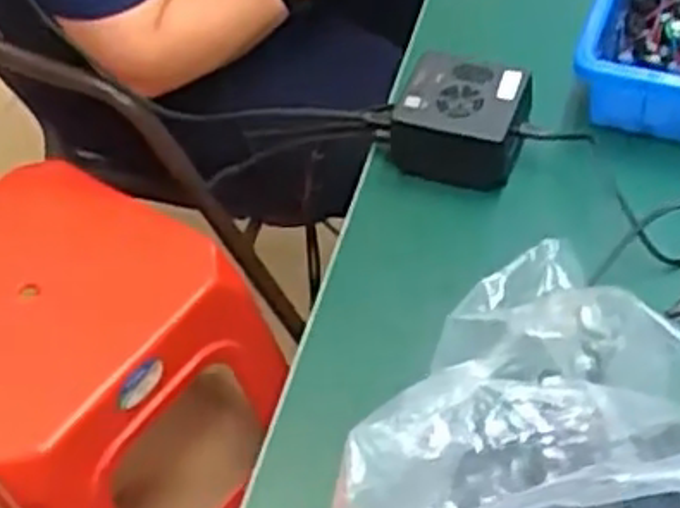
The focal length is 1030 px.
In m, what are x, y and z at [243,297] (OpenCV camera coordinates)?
(-0.094, 0.042, 1.015)

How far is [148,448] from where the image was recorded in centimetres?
142.0

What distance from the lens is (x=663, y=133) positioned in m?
0.686

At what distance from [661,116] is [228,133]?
490 millimetres

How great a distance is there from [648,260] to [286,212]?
58.3 centimetres

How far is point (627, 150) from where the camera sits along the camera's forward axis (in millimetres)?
682

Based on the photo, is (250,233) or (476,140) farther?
(250,233)

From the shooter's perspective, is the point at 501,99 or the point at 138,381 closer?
the point at 501,99

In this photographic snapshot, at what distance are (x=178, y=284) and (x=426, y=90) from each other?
419 millimetres

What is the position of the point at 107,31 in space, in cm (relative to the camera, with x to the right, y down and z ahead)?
(-21.1, -20.2, 95.0)

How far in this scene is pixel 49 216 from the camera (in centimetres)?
106.3

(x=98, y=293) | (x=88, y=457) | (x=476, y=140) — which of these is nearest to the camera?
(x=476, y=140)

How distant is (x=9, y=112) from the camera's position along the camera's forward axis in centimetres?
187.4

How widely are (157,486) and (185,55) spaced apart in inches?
25.54

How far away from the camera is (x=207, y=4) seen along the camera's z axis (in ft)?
3.161

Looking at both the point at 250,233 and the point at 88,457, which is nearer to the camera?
the point at 88,457

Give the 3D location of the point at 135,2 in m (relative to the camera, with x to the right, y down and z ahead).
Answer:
(-0.184, -0.226, 0.938)

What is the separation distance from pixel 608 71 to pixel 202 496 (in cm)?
89.3

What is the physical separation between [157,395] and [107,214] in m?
0.203

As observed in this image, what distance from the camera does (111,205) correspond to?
1.086 meters

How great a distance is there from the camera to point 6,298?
3.319 ft

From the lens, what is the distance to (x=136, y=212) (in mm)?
1081

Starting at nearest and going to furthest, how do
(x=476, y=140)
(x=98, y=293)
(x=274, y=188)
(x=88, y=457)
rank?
(x=476, y=140)
(x=88, y=457)
(x=98, y=293)
(x=274, y=188)
